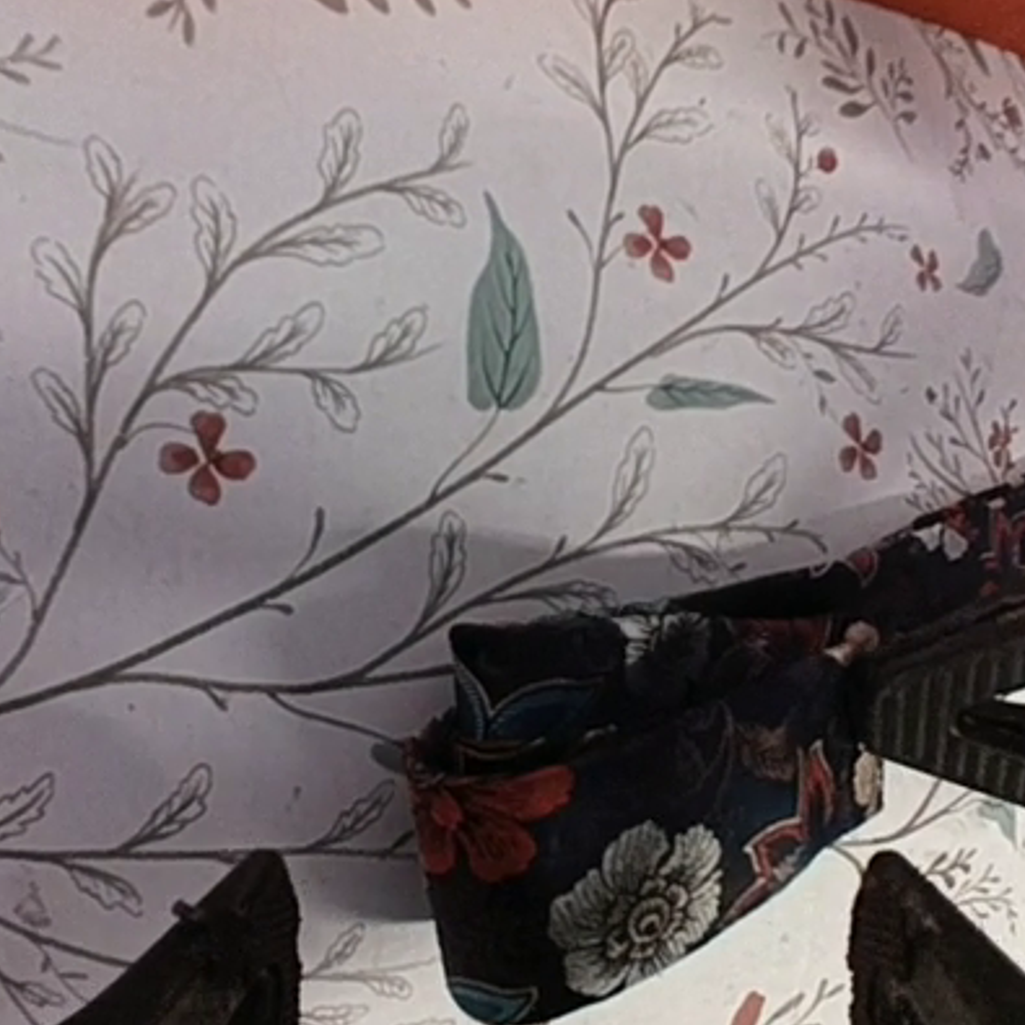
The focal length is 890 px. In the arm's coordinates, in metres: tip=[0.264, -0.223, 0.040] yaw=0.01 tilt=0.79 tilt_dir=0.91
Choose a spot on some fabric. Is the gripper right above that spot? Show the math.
Fabric: at (637, 769)
Where the gripper would land: (567, 895)
Gap right in the picture ~ 0.009 m
Gap up in the picture ~ 0.015 m
Picture right, in the arm's axes = (cos(yaw), sin(yaw)) = (cos(0.01), sin(0.01)) = (1.000, 0.010)
Picture up, in the arm's axes = (-sin(yaw), cos(yaw)) = (-0.010, 1.000)
Move = gap right * picture right + gap up * picture up = 0.009 * (1.000, 0.010) + 0.015 * (-0.010, 1.000) = (0.009, 0.015) m
New position = tip + move = (0.264, -0.223) + (0.009, 0.015) = (0.273, -0.208) m
Distance to move = sqrt(0.009**2 + 0.015**2) = 0.017 m
Lined up (within 0.02 m)? 0.017 < 0.02, so yes
